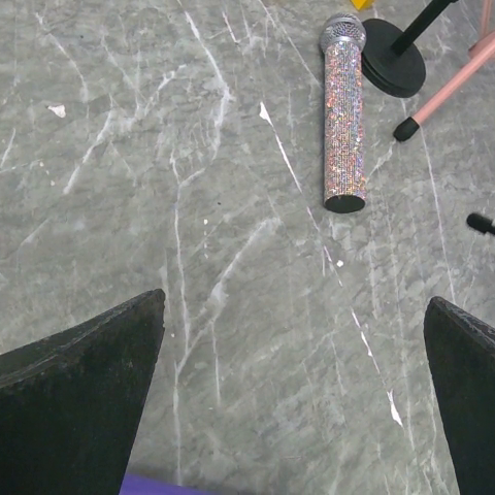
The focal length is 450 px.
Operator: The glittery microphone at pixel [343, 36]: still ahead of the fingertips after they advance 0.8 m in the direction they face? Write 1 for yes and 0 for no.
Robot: 0
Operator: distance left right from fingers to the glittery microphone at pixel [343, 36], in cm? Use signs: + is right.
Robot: 3.7
